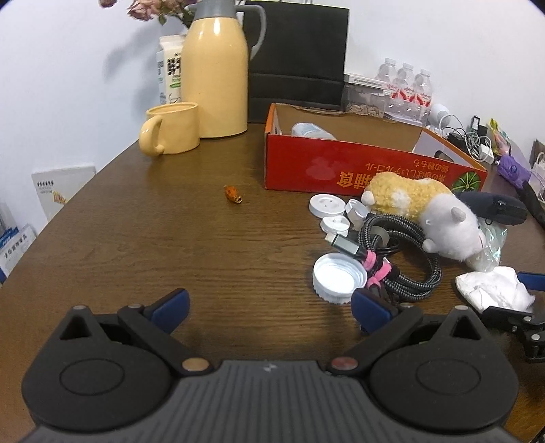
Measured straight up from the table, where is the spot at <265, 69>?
Its height is 135 millimetres.
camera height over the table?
The camera is at 150 millimetres.
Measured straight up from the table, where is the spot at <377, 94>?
Its height is 106 millimetres.
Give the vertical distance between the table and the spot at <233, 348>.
Its height is 0 millimetres.
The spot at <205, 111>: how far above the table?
Its height is 56 millimetres.
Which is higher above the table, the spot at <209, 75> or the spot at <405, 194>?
The spot at <209, 75> is higher.
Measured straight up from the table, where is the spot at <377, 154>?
Its height is 62 millimetres.
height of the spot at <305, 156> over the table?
It's 49 millimetres up.
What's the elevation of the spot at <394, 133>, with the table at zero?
Its height is 42 millimetres.
